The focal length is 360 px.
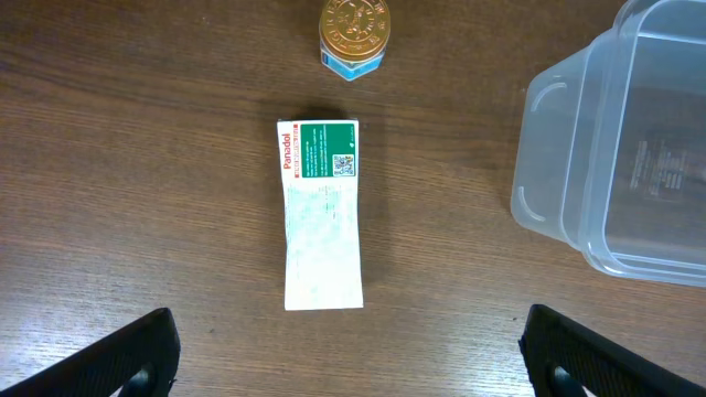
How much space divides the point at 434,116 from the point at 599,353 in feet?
0.681

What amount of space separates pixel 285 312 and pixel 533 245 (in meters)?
0.190

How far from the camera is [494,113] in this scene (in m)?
0.258

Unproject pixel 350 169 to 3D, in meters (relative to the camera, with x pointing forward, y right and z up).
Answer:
(0.225, -0.003, 0.019)

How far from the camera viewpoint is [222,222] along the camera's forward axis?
251mm

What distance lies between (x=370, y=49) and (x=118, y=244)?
0.214 metres

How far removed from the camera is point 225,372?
0.259 metres

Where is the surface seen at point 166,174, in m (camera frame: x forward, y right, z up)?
(0.247, -0.130, 0.017)

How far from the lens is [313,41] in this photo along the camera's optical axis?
0.810ft

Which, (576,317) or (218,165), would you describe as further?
(576,317)

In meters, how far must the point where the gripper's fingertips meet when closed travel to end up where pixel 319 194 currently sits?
0.135

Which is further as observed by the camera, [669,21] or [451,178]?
[451,178]

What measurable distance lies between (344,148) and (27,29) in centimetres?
22.6

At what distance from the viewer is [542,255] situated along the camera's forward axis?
267 mm

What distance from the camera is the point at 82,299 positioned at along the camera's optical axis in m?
0.249

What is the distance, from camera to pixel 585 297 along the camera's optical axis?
272 mm

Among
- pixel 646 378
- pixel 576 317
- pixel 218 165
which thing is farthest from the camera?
pixel 576 317

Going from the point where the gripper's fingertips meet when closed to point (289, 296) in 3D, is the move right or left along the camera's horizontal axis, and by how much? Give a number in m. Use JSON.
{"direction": "left", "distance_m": 0.040}

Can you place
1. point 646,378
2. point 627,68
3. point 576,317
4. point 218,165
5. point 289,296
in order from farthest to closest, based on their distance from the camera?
point 576,317, point 218,165, point 289,296, point 627,68, point 646,378

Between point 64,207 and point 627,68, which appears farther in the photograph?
point 64,207

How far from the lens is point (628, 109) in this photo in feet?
0.862

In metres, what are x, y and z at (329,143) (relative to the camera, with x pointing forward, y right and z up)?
(0.224, -0.016, 0.035)

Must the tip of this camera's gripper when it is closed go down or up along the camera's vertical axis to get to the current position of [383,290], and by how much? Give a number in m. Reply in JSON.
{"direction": "down", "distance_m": 0.033}

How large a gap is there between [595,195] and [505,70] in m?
0.126

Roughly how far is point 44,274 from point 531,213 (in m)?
0.343

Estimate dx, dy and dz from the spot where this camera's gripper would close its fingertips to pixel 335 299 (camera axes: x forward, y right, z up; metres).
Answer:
(0.131, -0.011, -0.029)

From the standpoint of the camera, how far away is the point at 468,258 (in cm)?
26.4
